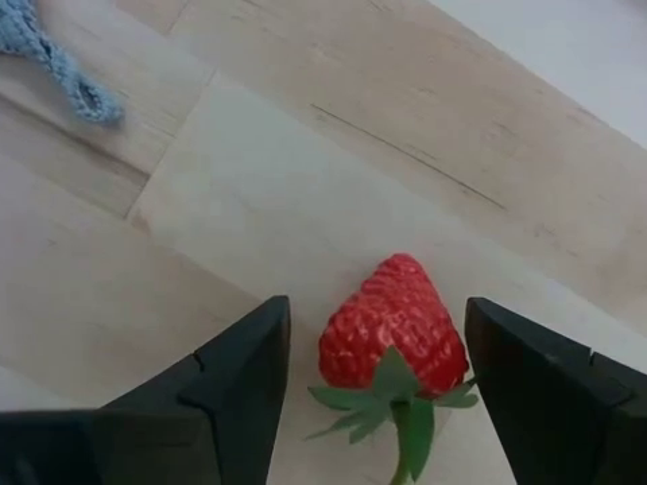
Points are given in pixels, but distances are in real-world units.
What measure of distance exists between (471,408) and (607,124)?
8.8cm

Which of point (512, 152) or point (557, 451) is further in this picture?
point (512, 152)

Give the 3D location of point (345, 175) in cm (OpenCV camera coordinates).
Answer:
(0.6, -1.7, 11.3)

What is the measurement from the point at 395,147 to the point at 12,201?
0.311ft

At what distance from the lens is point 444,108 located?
114 millimetres

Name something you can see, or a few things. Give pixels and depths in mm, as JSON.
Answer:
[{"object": "red toy strawberry", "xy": [394, 330], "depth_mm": 94}]

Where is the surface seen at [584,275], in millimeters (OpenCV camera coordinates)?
(74, 9, 119)

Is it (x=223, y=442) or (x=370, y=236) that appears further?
(x=370, y=236)

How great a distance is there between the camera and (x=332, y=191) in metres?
0.113

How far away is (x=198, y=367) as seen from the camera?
0.072 m

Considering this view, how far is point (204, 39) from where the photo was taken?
0.109 meters

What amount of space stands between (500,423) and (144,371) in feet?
0.277

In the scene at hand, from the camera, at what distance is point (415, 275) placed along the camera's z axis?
10.6cm

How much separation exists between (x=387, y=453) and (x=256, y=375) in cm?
5.9

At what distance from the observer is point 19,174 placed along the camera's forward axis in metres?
0.108

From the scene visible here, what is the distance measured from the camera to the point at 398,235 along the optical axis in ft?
0.376

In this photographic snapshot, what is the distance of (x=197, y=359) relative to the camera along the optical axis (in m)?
0.075
